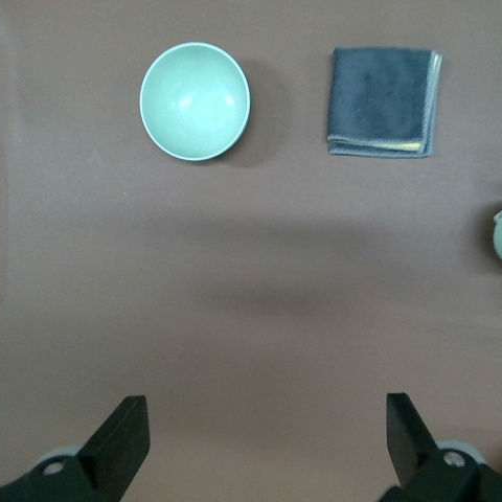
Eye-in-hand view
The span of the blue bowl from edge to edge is 132 millimeters.
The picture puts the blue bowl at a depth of 513 millimeters.
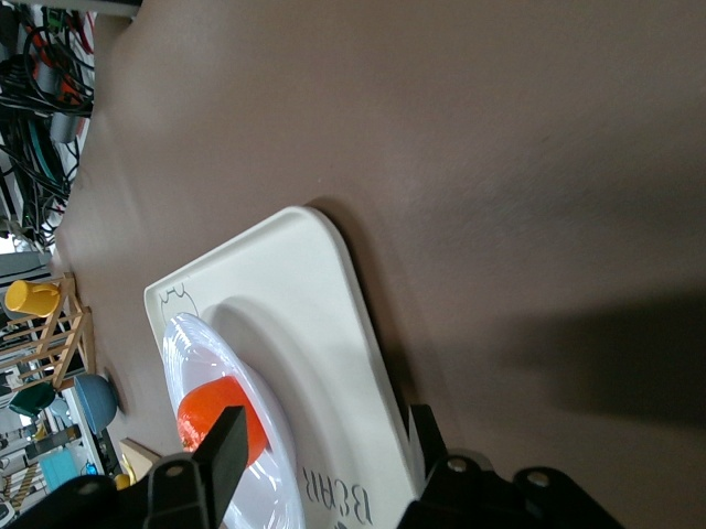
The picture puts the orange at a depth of 317 millimeters.
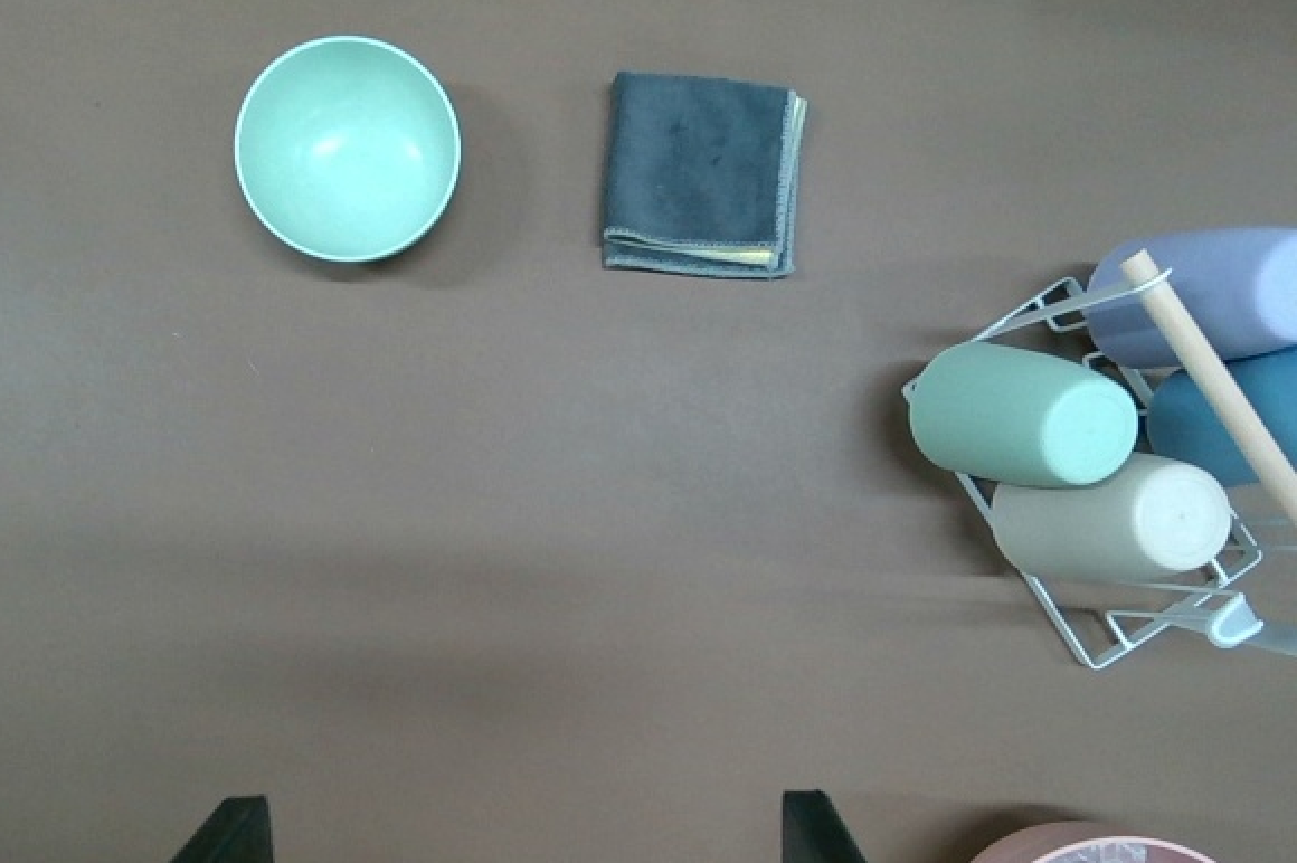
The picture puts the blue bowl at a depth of 553 millimeters.
